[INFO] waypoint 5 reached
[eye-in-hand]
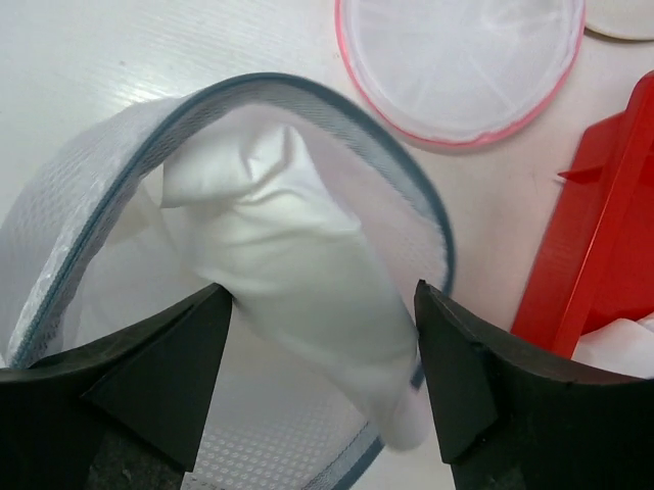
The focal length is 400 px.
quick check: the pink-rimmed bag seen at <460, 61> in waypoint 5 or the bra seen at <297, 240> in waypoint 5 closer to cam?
The bra

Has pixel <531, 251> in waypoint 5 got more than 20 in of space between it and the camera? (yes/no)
No

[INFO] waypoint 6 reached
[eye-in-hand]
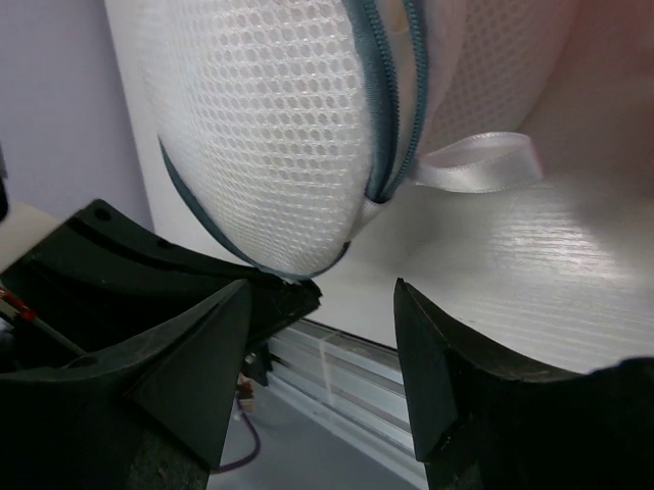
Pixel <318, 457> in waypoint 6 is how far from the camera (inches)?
15.9 in

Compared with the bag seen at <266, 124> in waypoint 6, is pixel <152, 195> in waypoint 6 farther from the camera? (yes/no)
Yes

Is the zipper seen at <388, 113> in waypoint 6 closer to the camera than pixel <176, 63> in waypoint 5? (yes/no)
Yes

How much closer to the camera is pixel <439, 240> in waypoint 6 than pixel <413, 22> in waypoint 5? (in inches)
1.6 in

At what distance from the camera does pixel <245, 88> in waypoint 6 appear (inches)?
4.3 in

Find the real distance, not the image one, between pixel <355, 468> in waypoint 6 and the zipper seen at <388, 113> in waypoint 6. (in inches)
13.6 in

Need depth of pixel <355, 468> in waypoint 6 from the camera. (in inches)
13.9 in

